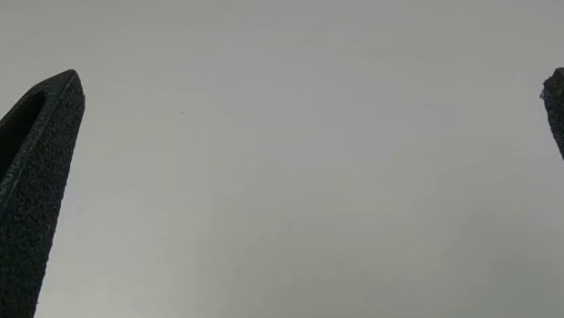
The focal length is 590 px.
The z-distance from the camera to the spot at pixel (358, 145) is 297 mm.
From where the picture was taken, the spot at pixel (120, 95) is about 327 mm away.
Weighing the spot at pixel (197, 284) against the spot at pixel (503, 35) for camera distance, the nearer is the spot at pixel (197, 284).
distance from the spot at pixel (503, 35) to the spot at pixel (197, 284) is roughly 245 mm
